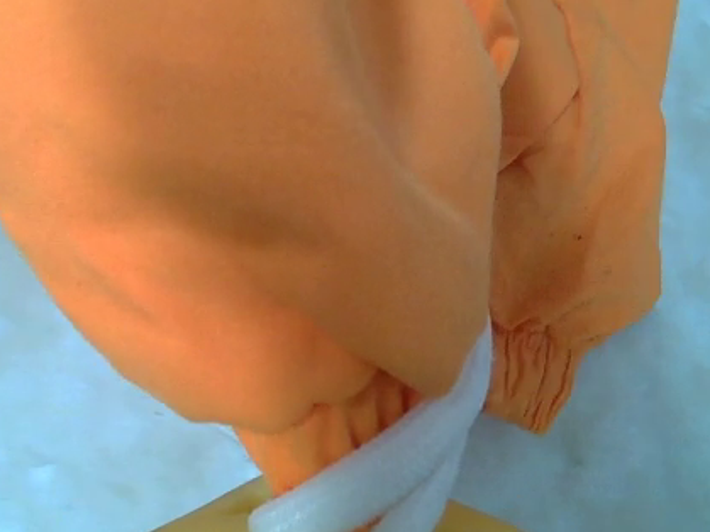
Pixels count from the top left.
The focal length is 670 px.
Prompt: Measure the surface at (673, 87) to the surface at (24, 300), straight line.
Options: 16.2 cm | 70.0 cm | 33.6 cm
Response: 33.6 cm

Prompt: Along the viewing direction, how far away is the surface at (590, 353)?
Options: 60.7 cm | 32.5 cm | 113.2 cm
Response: 32.5 cm

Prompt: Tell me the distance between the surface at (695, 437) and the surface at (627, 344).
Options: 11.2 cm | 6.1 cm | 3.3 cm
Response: 6.1 cm

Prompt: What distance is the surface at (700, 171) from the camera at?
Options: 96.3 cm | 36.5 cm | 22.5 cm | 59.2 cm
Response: 36.5 cm

